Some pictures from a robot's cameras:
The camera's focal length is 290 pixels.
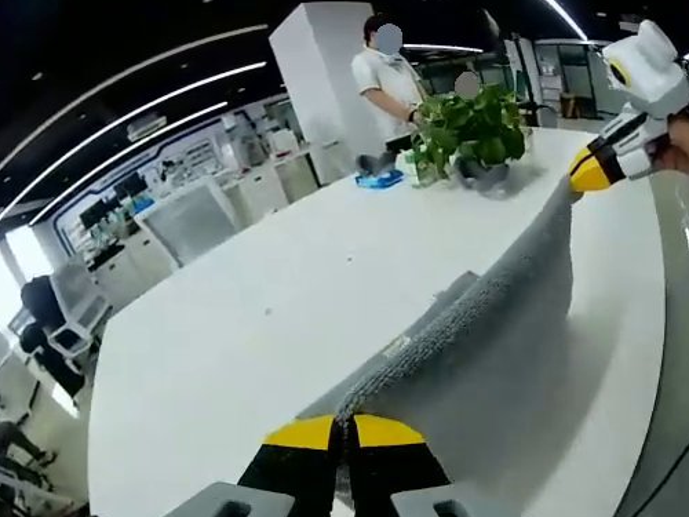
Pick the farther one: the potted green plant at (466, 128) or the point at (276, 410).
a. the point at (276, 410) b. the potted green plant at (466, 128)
b
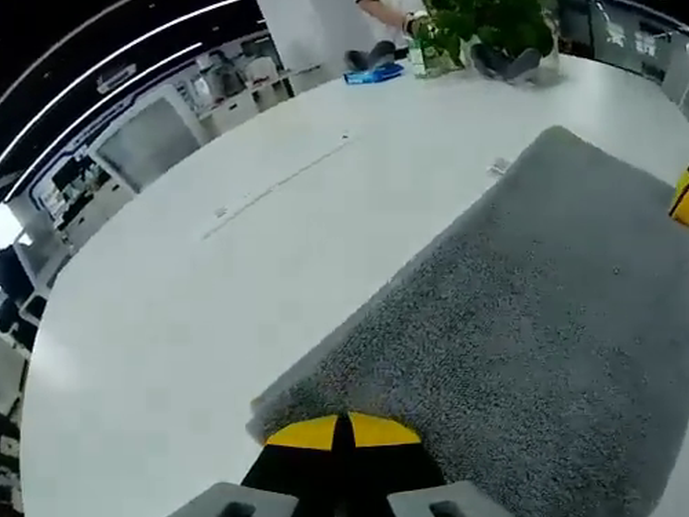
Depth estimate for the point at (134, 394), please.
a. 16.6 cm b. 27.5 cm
a
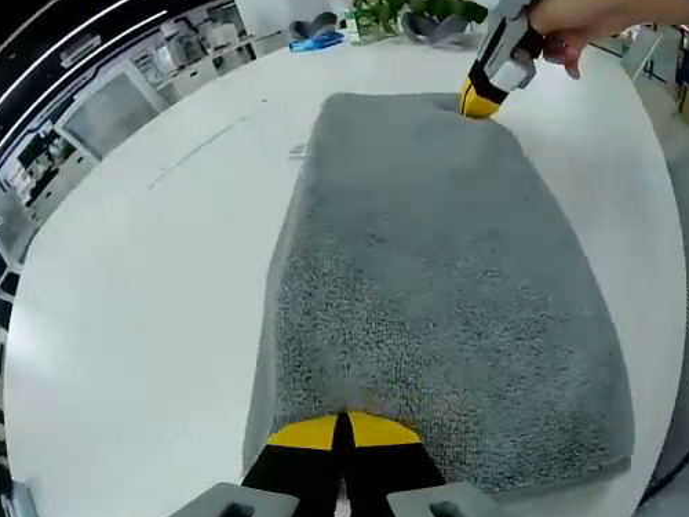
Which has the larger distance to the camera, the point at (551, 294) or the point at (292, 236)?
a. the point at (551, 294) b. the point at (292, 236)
b
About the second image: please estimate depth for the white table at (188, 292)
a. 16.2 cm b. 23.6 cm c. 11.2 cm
b
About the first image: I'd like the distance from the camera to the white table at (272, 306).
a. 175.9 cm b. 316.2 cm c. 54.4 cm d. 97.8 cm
c
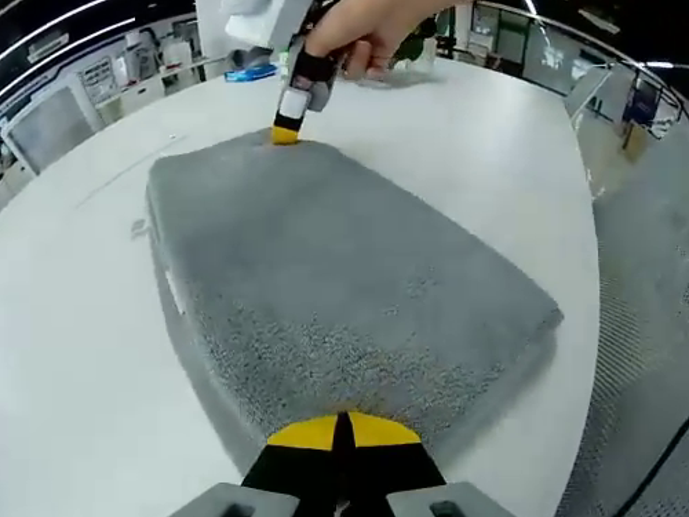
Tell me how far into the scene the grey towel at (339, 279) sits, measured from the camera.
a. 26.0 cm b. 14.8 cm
b
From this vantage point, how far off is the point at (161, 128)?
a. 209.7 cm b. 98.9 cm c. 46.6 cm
c
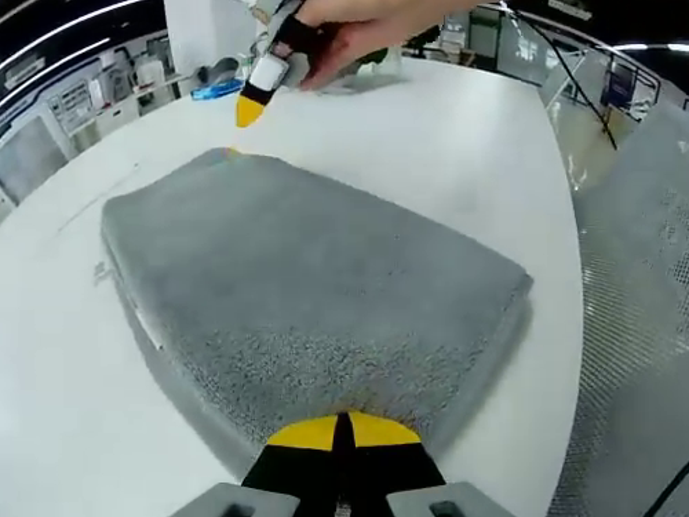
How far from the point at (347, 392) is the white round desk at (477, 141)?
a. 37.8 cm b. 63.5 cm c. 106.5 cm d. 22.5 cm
a
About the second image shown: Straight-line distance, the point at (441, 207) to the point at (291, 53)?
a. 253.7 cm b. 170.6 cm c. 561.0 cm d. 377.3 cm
d
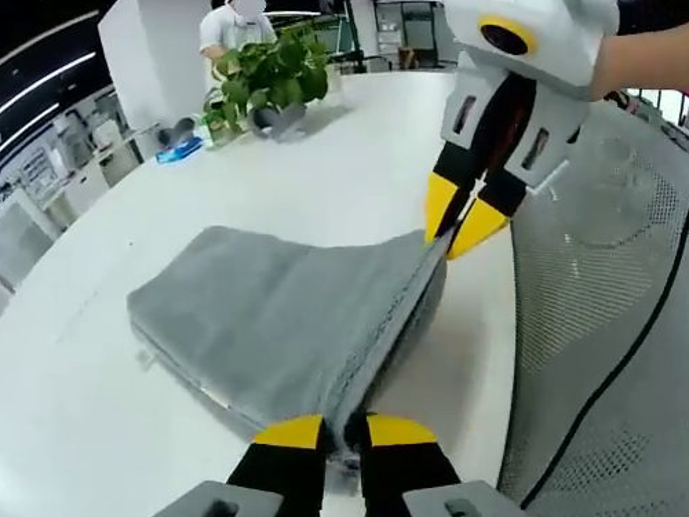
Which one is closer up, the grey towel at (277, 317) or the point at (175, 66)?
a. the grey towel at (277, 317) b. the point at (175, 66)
a
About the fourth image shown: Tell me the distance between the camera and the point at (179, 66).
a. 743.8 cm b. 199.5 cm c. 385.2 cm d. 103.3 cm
b
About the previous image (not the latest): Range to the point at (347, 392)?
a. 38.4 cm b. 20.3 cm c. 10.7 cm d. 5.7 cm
c
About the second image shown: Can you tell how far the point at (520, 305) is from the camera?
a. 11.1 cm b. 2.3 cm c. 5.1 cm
a
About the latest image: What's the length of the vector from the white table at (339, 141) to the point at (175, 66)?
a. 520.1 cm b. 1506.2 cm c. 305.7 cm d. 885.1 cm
c
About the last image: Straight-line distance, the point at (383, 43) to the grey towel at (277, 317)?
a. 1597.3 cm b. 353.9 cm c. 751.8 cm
c
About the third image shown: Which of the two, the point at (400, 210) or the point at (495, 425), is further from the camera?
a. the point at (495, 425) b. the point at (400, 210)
b
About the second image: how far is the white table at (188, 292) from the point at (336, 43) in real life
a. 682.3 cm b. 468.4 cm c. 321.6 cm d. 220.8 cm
c
